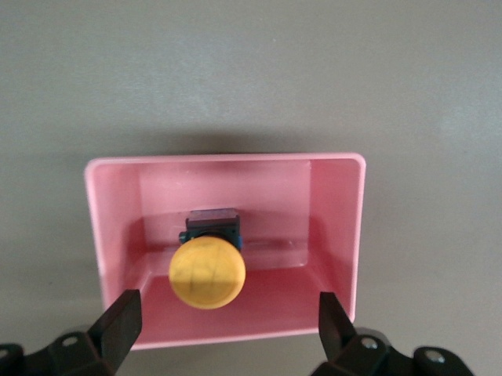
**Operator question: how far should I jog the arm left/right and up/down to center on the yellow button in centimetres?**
1 cm to the left, 2 cm up

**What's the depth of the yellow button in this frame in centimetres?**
About 15 cm

